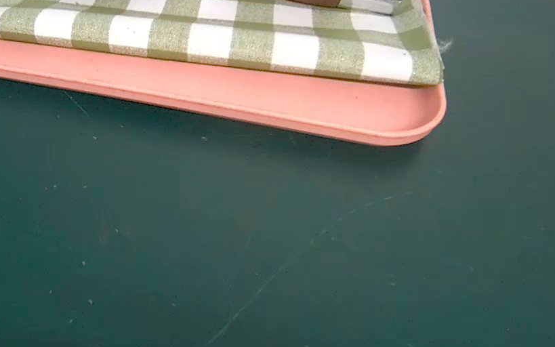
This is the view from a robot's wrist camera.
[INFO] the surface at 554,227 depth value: 24 centimetres
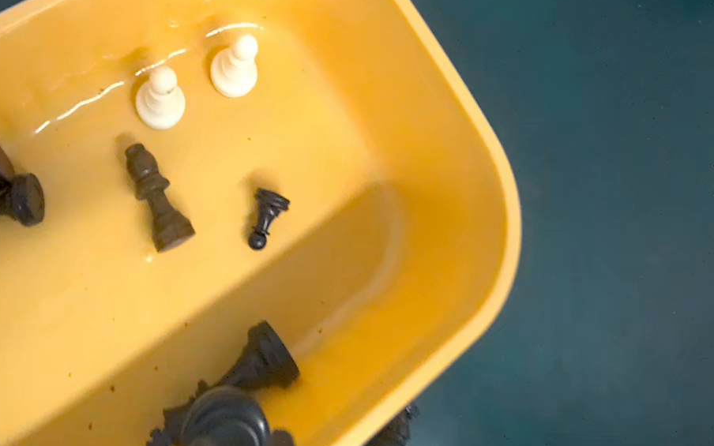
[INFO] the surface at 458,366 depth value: 26 centimetres
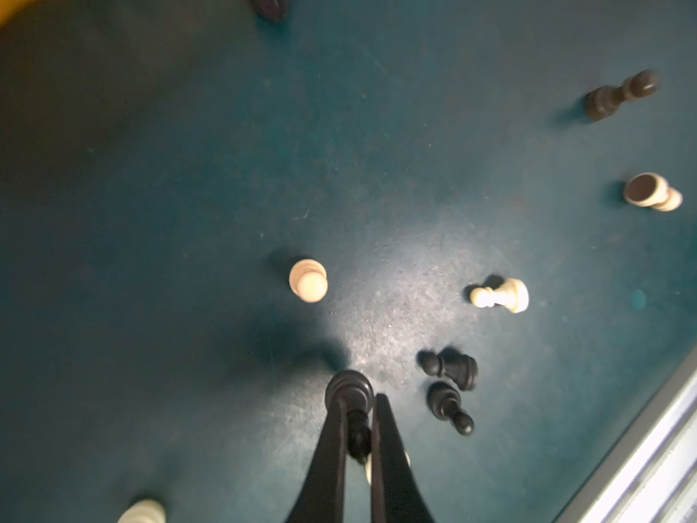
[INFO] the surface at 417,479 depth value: 15 centimetres
